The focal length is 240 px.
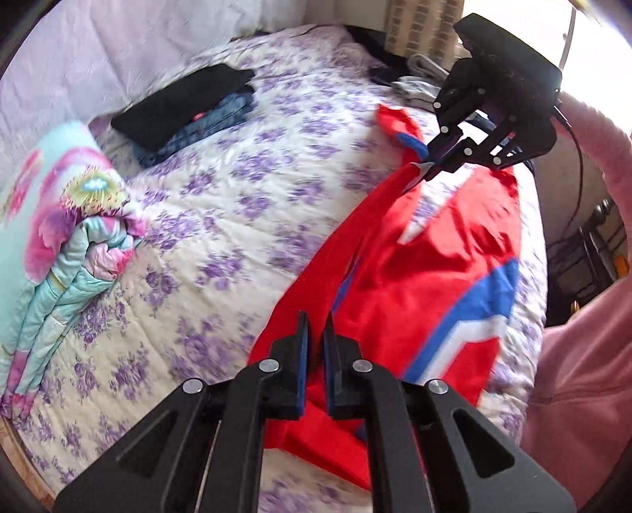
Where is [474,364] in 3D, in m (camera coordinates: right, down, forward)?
(0.177, 0.115, 0.208)

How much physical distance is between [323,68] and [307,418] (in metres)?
0.854

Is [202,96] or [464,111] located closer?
[464,111]

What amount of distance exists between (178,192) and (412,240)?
0.328m

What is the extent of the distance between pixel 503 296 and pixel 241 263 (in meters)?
0.336

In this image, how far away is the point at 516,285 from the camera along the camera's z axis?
262 mm

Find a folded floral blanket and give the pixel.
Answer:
(67, 237)

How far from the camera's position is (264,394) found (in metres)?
0.067

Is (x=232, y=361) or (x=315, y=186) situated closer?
(x=232, y=361)

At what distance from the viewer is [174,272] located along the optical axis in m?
0.233

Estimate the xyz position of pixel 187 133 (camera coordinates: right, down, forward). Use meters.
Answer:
(-0.223, -0.223, 0.345)

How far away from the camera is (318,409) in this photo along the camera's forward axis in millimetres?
174

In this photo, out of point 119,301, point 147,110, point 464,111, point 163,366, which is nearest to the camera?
point 464,111

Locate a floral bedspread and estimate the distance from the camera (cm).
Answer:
(245,197), 31.4 cm

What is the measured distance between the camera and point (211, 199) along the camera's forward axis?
307 millimetres

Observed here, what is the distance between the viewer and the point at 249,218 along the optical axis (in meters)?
0.295

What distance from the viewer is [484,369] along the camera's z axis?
0.667 feet

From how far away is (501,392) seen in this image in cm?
19.3

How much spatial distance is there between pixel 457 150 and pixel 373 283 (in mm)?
157
